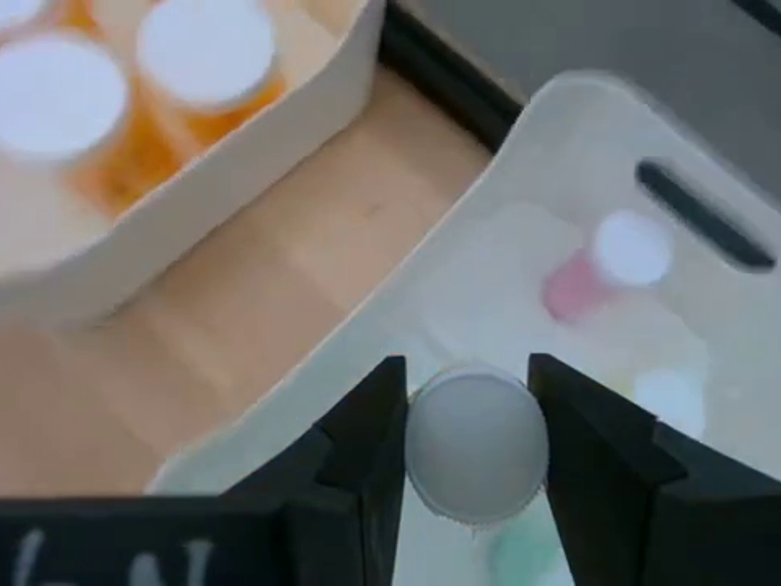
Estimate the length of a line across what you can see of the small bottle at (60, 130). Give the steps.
True size: about 4.2 cm
Edges: (19, 162), (127, 81)
Size in pixels = sqrt((127 - 19)^2 + (162 - 81)^2) = 135 px
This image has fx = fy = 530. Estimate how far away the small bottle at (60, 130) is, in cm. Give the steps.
Distance = focal length * true size / size in pixels = 530 * 4.2 / 135 = 16.5 cm
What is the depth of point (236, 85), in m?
0.172
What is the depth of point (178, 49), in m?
0.172
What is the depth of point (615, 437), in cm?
7.2
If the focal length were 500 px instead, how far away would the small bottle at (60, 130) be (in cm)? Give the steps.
Distance = focal length * true size / size in pixels = 500 * 4.2 / 135 = 15.6 cm
